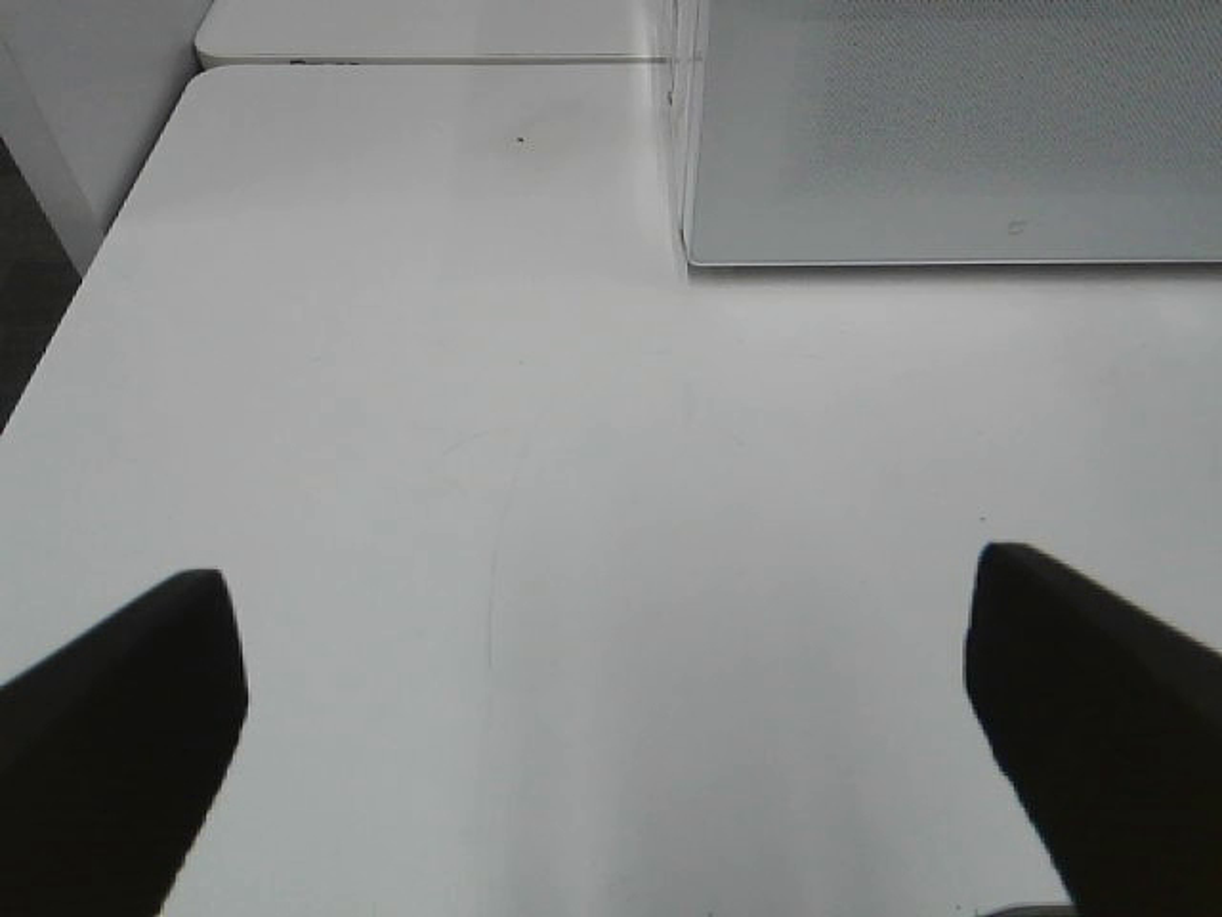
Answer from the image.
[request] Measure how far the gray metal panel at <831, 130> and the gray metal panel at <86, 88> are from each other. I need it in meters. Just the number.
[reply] 0.433
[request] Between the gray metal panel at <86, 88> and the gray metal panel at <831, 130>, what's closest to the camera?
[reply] gray metal panel at <831, 130>
